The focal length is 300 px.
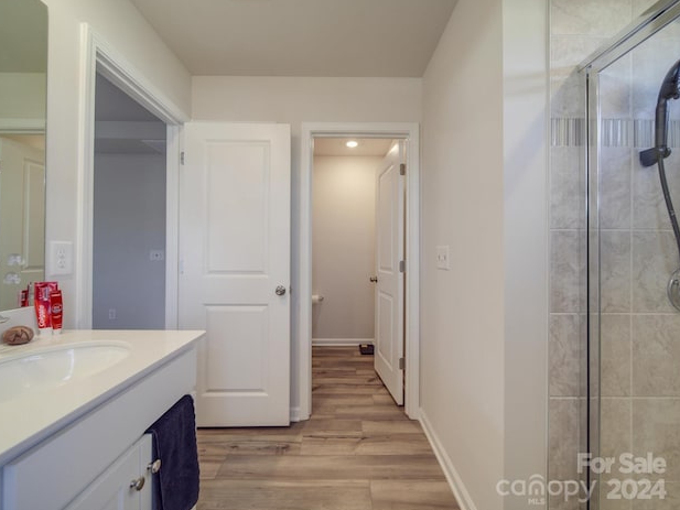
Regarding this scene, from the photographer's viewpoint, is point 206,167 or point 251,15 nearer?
point 251,15

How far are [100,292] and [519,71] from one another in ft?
14.3

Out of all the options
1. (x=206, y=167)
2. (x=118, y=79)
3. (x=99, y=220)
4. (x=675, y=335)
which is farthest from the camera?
(x=99, y=220)

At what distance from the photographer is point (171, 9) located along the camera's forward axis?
1.51 meters

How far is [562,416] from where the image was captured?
1.07 meters

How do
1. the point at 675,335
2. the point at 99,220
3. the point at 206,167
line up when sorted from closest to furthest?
the point at 675,335, the point at 206,167, the point at 99,220

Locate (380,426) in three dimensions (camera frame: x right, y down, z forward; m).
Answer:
(0.27, 1.12, 1.96)

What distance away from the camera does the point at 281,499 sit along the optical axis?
139 cm

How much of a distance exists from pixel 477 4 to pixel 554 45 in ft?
1.30

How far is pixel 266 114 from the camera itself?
6.79ft

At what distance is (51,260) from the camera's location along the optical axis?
110 cm

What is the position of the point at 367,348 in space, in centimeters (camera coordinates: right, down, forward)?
(32, 108, 346)

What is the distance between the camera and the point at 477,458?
1.23 meters

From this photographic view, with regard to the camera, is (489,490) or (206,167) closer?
(489,490)

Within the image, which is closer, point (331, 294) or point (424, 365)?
point (424, 365)

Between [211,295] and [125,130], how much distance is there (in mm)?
2073

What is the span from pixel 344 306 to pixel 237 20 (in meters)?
2.91

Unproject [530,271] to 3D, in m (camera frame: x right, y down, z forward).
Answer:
(0.67, 0.06, 1.06)

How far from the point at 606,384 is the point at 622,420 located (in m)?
0.14

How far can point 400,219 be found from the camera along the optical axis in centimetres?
222

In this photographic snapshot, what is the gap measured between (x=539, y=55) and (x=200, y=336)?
1.58 metres

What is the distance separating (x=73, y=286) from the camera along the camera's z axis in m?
1.19

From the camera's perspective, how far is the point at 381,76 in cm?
206
